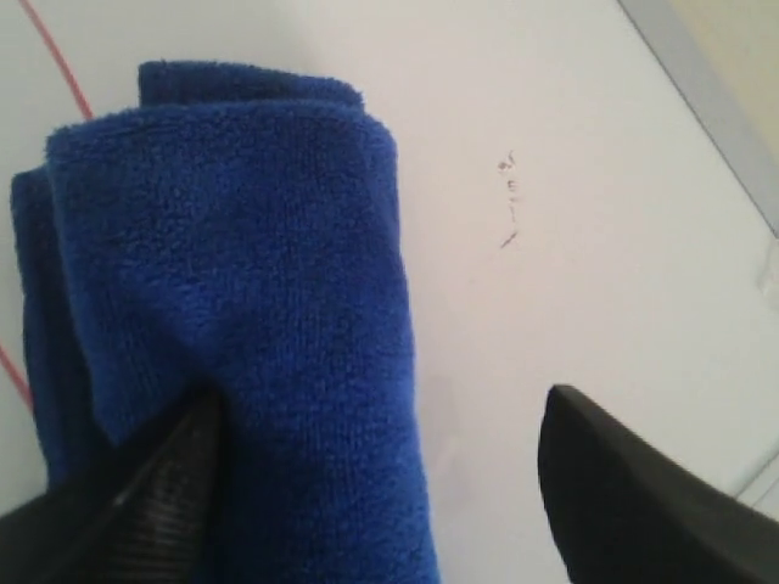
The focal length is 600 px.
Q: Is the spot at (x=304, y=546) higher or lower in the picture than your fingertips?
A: lower
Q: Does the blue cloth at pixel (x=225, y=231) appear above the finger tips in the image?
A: yes
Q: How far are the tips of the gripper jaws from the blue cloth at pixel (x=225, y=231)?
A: 4.9 centimeters
